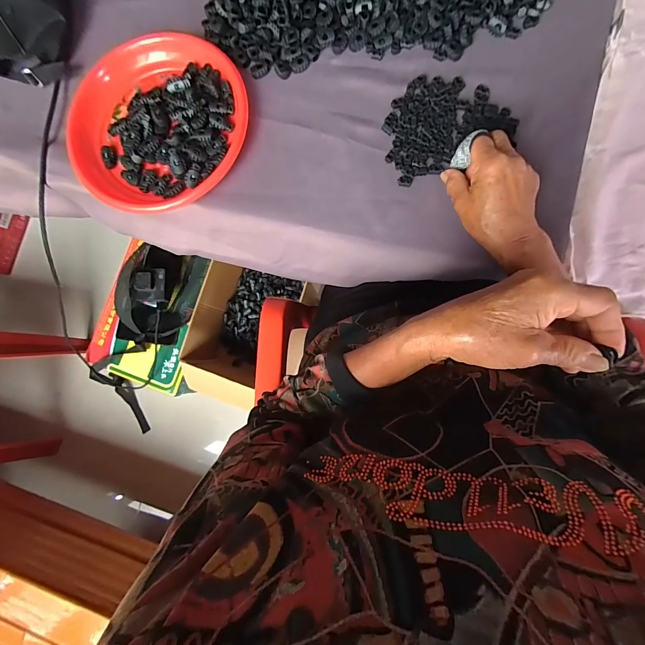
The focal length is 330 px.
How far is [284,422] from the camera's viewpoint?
0.290m

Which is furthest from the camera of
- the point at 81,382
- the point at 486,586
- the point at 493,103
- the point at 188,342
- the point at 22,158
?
the point at 81,382

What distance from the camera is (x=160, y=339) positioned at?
804 mm

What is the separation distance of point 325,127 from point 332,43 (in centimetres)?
10.7

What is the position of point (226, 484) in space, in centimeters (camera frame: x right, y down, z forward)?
(-6.6, 11.1, 22.3)

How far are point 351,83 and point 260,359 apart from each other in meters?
0.353

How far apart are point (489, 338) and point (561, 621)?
0.447 feet

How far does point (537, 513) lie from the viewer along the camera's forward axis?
17.9cm

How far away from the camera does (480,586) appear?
14.8 cm

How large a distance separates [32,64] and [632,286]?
2.556 ft

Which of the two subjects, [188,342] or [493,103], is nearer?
[493,103]

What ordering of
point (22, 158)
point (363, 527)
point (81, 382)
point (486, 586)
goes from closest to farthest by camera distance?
1. point (486, 586)
2. point (363, 527)
3. point (22, 158)
4. point (81, 382)

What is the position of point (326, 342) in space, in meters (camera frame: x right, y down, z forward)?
(0.005, 0.026, 0.425)

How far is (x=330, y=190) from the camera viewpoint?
377 mm

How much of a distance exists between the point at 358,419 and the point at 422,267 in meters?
0.198

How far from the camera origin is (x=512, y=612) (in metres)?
0.143

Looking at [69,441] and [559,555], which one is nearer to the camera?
[559,555]

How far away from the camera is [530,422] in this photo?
0.861 feet

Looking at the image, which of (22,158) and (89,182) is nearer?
(89,182)

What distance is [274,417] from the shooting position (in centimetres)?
30.0

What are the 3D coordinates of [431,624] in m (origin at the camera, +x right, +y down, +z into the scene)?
(0.045, 0.125, 0.136)

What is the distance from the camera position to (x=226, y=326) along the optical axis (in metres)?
0.909

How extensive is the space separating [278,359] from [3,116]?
0.512 meters
